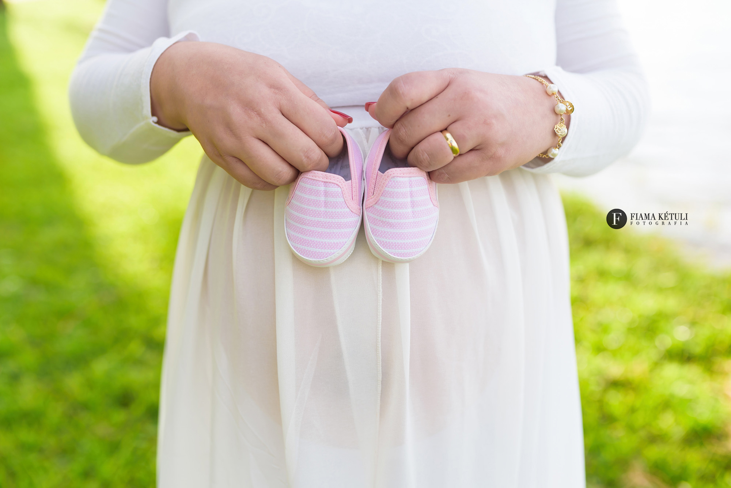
**Question:** Could you tell me the width of the pink striped baby shoe at (326, 210) (metres)? Round it. Number only.
**Answer:** 0.05

**Question:** Quick check: width of the pair of baby shoes at (366, 199) (metres)? Round it. Number only.
**Answer:** 0.11

**Question:** In the actual world, the pearl bracelet at (558, 110) is how far from the pink striped baby shoe at (326, 210) (metres)? Round it. Number only.
**Answer:** 0.19

